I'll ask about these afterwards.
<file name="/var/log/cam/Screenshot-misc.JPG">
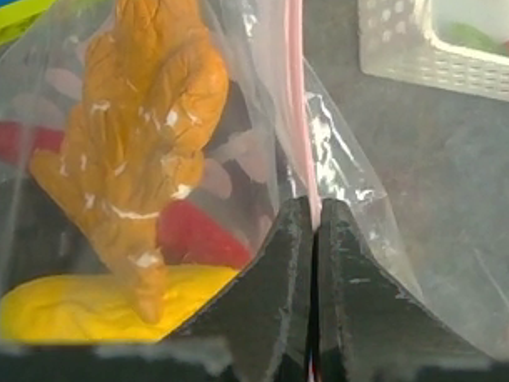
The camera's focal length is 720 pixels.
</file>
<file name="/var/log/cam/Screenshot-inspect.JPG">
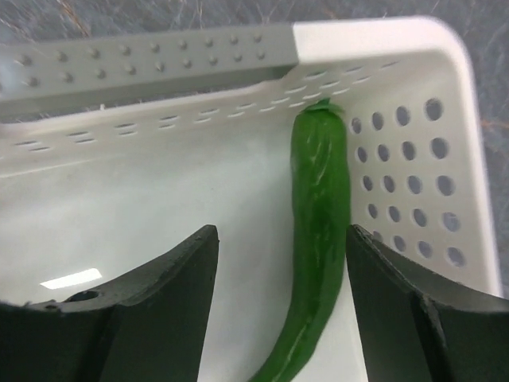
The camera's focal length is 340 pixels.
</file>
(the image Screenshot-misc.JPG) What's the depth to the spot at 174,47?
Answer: 24.0 centimeters
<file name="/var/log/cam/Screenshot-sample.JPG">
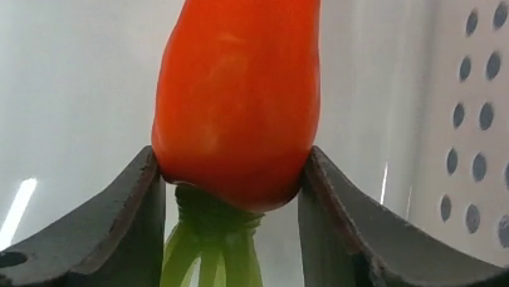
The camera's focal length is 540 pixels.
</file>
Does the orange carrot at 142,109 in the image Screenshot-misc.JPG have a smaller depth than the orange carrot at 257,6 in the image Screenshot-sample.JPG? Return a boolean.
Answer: false
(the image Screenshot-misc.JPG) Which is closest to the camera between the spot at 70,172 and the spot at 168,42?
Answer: the spot at 168,42
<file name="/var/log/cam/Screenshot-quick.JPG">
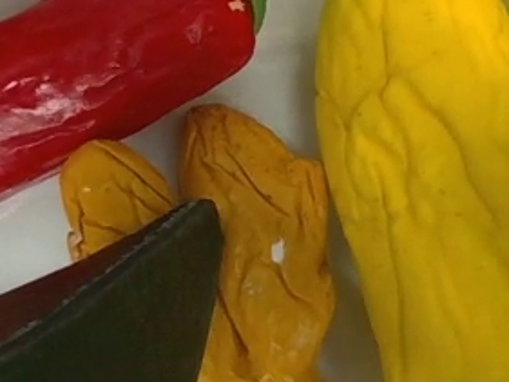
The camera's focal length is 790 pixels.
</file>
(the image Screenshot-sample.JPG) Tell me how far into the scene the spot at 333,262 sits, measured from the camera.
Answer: 9.0 centimeters
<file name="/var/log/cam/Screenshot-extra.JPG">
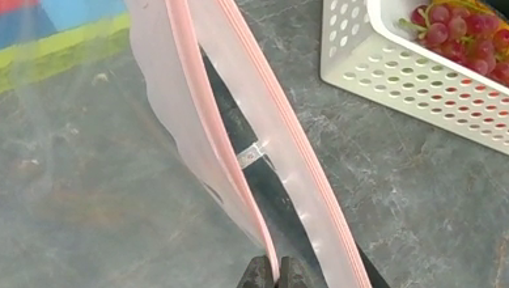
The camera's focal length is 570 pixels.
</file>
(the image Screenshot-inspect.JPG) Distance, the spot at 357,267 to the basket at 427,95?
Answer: 6.8 centimeters
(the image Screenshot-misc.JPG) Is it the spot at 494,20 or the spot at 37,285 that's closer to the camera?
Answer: the spot at 37,285
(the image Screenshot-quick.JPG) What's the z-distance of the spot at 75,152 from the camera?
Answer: 16.0 centimeters
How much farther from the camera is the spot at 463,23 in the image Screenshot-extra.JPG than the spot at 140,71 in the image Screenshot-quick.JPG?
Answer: 34.3 centimeters
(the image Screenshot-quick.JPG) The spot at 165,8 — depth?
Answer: 15.4 centimeters
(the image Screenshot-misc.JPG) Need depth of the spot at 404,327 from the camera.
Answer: 8.4 centimeters
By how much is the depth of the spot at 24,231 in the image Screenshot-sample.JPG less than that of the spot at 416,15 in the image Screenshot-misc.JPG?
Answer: 25.2 centimeters
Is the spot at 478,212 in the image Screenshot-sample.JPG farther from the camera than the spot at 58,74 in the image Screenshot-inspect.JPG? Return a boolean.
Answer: true
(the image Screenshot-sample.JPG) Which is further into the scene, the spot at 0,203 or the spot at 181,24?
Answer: the spot at 0,203
